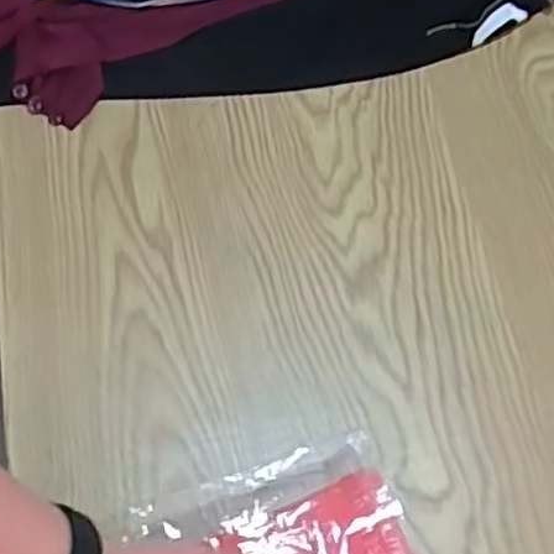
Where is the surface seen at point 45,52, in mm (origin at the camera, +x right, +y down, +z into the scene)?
(-193, -188, 637)

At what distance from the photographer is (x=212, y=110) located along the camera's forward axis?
2.118ft

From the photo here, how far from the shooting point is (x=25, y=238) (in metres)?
0.600

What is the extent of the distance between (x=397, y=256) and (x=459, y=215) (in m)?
0.068

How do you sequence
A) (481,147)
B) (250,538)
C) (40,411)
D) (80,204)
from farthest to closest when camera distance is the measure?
(481,147)
(80,204)
(40,411)
(250,538)

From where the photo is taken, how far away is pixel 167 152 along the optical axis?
24.57 inches

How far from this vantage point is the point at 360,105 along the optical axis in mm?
667

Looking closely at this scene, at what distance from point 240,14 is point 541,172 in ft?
0.917

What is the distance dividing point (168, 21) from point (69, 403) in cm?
33.5

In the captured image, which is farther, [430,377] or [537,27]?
[537,27]

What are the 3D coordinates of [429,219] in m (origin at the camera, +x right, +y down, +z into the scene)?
(0.117, -0.046, 0.633)

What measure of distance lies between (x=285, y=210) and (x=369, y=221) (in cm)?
6.5

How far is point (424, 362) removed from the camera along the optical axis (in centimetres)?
57.6

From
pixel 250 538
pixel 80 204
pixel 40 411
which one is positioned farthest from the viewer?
pixel 80 204

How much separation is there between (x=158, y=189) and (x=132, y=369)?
14.4cm

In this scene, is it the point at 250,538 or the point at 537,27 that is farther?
the point at 537,27

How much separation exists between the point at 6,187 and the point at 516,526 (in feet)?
1.433

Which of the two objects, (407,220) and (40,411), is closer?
(40,411)

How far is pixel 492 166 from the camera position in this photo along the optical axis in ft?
2.173

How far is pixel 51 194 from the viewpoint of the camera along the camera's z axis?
0.607 m

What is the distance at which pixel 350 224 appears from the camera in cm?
61.6

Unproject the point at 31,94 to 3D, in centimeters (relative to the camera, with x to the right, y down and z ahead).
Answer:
(-20.3, -15.1, 63.1)

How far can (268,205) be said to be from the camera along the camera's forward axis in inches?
24.15
